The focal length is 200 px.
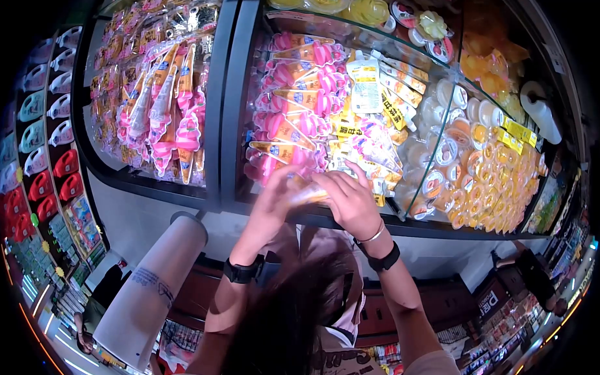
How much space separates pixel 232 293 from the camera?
284 mm

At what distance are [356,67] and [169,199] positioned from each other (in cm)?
51.1

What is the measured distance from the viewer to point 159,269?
0.765 feet

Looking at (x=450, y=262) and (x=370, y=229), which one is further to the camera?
(x=450, y=262)

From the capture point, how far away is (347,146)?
472 millimetres

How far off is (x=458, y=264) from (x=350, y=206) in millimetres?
2768

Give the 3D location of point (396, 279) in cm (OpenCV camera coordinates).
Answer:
(17.7, 16.6, 30.5)

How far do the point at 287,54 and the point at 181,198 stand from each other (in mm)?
393

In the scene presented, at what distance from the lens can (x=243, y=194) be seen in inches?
16.75

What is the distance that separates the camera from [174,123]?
32.2 centimetres

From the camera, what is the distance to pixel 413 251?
151.9cm

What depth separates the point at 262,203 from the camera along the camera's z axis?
292mm

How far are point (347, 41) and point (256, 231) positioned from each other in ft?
1.51

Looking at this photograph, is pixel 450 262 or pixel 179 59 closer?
pixel 179 59

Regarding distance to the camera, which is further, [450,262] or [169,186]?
[450,262]

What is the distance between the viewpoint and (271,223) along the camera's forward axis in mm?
288

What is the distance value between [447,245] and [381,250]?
192.6 centimetres

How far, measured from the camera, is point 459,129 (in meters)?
0.33

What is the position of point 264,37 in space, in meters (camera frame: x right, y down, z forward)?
(-0.079, -0.345, 0.359)

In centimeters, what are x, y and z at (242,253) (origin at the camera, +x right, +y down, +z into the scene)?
(-8.9, 10.1, 28.8)

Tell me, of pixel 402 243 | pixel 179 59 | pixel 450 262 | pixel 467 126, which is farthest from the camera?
pixel 450 262

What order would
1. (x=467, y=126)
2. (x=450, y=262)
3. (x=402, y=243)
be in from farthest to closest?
1. (x=450, y=262)
2. (x=402, y=243)
3. (x=467, y=126)

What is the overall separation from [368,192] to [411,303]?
24.5 centimetres
